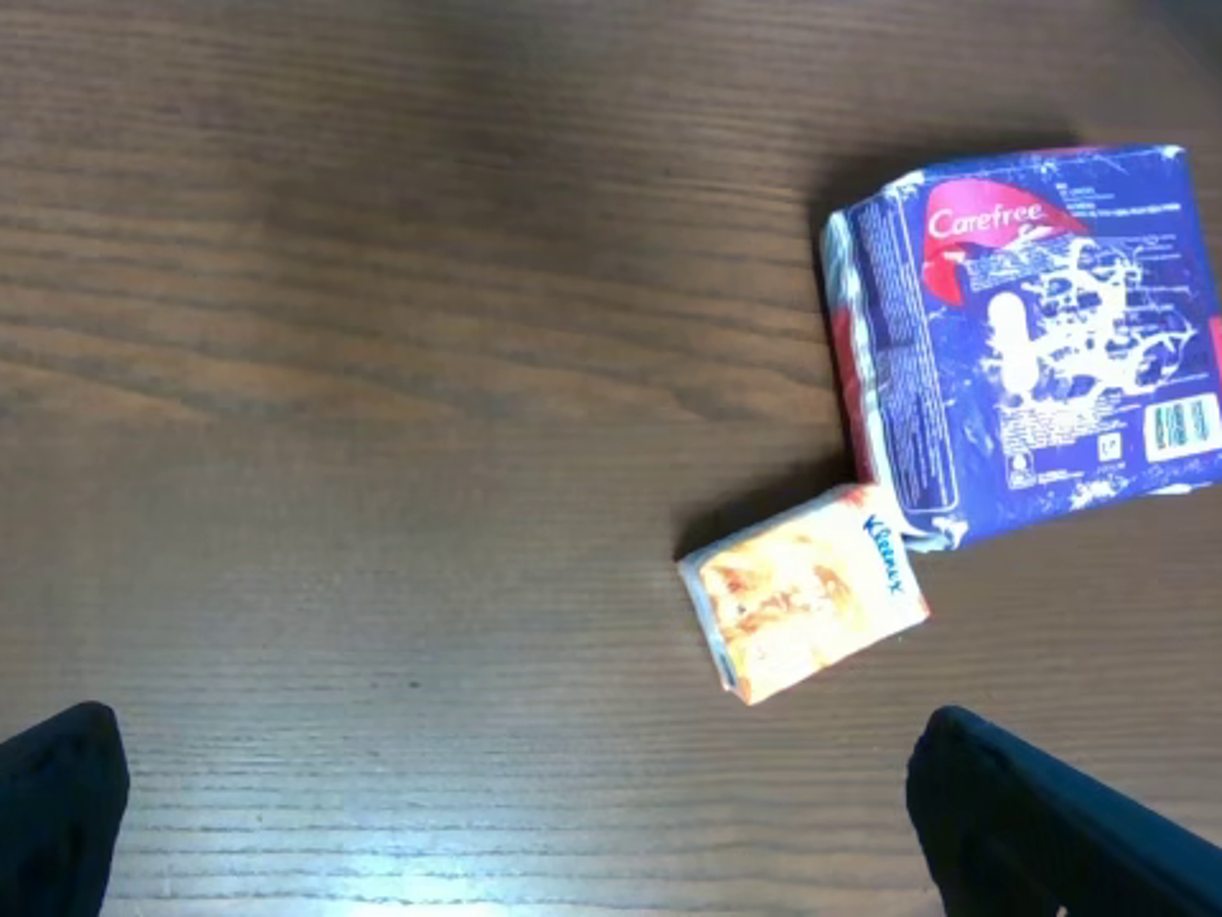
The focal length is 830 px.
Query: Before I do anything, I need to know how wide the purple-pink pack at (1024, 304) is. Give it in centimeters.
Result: Approx. 12.9 cm.
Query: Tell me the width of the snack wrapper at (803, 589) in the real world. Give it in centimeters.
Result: Approx. 7.5 cm.
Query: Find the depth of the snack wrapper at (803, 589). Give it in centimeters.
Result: Approx. 28.4 cm.
